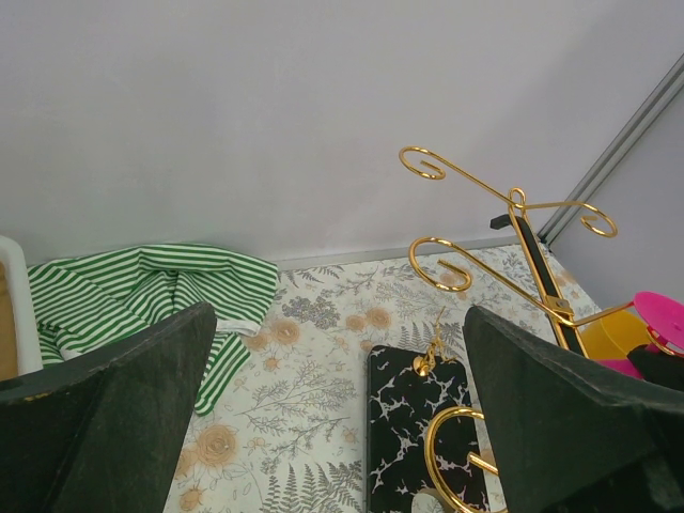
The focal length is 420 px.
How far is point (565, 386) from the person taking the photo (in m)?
0.083

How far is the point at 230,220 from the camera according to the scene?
57.4 cm

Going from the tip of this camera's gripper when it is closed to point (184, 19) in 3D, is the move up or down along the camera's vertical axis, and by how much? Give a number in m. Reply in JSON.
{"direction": "up", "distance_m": 0.239}

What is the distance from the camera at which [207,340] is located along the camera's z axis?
14.7cm

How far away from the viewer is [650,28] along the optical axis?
605 mm

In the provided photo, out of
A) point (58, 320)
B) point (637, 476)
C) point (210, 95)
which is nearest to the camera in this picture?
point (637, 476)

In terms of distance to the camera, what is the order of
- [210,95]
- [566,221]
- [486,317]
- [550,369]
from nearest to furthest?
[550,369] → [486,317] → [210,95] → [566,221]

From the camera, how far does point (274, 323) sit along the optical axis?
0.576m

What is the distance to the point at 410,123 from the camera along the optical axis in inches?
22.27

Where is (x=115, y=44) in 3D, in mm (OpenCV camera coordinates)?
(-205, -195, 367)

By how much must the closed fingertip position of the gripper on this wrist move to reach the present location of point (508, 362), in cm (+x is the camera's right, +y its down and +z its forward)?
(4.8, 0.8, -3.8)

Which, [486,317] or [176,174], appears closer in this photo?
[486,317]

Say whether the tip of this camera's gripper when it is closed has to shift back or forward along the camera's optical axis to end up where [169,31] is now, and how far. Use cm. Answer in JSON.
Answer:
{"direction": "forward", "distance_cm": 22.7}

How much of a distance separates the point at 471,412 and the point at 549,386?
486mm

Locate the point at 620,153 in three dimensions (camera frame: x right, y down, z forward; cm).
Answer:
(52.5, -20.8, 78.2)

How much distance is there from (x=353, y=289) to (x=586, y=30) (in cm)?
49.0

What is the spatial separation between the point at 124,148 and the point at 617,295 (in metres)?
0.899

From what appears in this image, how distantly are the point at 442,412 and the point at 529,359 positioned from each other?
0.446 m

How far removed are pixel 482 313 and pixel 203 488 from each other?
398 millimetres

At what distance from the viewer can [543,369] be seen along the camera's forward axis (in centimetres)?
9.2

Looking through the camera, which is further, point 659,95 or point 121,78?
point 659,95

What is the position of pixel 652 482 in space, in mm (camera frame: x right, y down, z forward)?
(46, 33, 62)

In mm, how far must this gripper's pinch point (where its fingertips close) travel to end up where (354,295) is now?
503

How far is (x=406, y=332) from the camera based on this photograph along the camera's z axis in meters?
0.626

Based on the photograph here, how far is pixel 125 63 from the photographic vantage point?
0.382m

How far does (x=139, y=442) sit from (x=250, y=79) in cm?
41.7

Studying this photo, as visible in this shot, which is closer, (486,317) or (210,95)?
(486,317)
